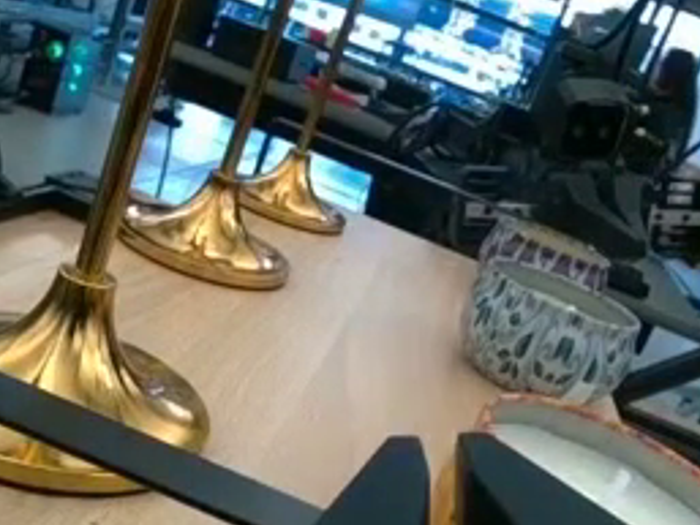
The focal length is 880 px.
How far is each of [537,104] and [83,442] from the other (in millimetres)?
571

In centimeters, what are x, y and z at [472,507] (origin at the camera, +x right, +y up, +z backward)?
(1.3, -2.6, -9.2)

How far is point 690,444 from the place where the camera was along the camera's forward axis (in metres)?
0.763

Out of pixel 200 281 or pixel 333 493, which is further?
pixel 200 281

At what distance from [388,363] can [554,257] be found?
16.2 cm

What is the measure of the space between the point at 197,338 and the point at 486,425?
0.087 m

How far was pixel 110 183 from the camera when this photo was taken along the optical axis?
0.574 ft

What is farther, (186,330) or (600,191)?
(600,191)

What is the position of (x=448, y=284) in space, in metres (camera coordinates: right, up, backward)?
(0.047, -0.011, -0.430)

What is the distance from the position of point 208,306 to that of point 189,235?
48 millimetres

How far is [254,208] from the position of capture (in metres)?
0.416

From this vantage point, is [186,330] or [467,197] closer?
[186,330]

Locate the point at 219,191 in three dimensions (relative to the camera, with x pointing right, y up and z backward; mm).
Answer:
(-49, 26, -330)

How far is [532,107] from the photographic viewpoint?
65.4cm

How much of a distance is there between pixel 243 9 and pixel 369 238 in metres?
0.812

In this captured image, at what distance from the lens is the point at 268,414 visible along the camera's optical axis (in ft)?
0.686

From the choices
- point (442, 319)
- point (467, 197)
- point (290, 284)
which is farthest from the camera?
point (467, 197)

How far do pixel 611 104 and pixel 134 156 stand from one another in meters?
0.471

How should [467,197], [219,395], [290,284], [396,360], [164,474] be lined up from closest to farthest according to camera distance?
[164,474], [219,395], [396,360], [290,284], [467,197]

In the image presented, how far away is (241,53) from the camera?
120.1cm

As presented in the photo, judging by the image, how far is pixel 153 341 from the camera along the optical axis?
228 millimetres

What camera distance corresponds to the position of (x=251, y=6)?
118.2 cm

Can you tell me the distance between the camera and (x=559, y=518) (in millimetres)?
79
